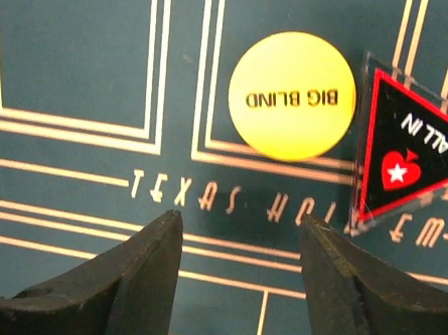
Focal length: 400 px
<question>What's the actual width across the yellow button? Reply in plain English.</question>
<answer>It measures about 4.8 cm.</answer>
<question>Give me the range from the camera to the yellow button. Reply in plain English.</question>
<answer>Roughly 14.9 cm.</answer>
